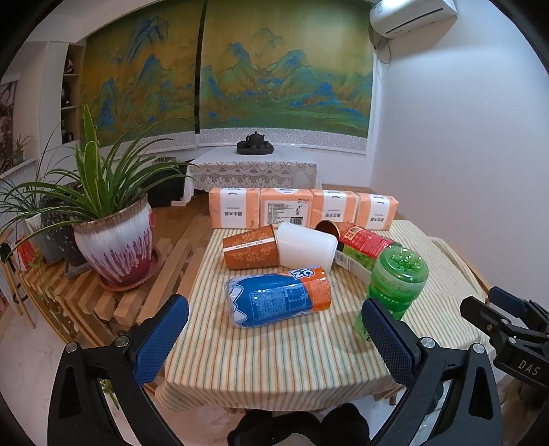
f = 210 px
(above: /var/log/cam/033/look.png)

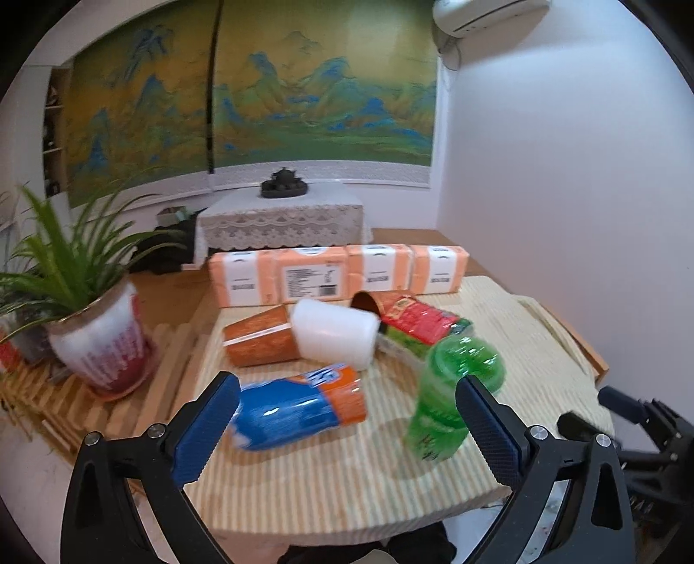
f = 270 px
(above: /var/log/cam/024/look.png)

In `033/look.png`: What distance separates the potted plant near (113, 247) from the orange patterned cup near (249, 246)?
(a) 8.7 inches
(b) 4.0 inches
(a) 8.7 inches

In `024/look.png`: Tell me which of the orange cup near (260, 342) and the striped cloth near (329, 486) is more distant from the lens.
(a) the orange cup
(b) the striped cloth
(a) the orange cup

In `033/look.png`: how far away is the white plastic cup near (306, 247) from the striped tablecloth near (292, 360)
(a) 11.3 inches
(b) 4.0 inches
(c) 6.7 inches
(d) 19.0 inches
(c) 6.7 inches

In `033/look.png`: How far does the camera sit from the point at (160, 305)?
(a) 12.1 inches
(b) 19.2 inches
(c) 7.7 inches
(a) 12.1 inches

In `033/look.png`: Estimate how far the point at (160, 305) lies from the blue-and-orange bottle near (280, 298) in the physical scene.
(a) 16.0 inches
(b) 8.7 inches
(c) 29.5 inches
(b) 8.7 inches

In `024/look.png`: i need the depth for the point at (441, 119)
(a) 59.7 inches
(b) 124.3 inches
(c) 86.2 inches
(a) 59.7 inches

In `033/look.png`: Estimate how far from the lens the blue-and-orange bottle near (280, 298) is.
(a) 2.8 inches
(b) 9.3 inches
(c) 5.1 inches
(b) 9.3 inches

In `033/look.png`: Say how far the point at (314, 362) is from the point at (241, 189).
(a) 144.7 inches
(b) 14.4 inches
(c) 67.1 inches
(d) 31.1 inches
(b) 14.4 inches

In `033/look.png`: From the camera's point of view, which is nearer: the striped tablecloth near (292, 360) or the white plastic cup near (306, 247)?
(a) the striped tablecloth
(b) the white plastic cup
(a) the striped tablecloth

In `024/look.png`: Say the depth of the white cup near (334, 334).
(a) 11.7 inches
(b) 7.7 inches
(a) 11.7 inches

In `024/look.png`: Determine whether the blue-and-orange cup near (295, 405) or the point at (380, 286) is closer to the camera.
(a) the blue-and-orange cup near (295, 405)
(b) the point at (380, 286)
(a) the blue-and-orange cup near (295, 405)

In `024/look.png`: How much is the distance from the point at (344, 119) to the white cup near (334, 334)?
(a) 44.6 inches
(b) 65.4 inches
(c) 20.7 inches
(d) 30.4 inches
(b) 65.4 inches

